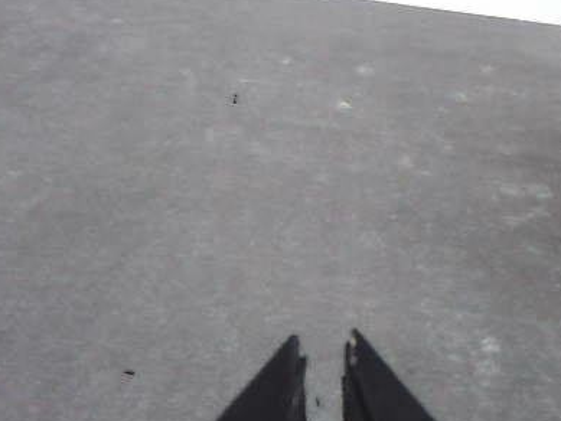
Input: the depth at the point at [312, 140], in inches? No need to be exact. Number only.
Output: 17
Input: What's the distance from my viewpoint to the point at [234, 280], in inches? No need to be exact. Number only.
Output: 12
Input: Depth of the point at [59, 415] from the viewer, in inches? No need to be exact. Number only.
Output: 9
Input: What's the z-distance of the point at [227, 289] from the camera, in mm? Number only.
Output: 301
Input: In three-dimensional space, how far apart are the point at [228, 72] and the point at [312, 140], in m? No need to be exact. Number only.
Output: 0.11
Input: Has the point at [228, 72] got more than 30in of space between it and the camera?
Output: no
